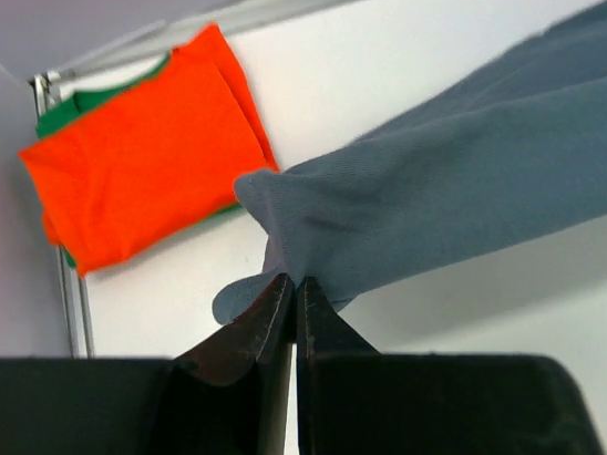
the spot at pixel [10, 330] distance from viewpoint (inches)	18.0
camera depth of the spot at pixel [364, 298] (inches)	18.9
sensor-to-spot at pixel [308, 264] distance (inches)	5.6
